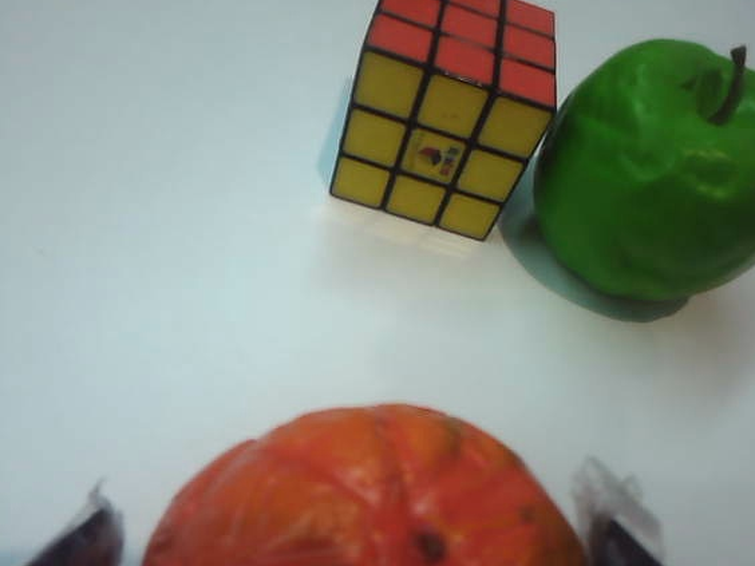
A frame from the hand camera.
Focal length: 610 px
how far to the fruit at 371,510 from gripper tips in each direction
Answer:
0.2 in right / 0.3 in up / 0.1 in back.
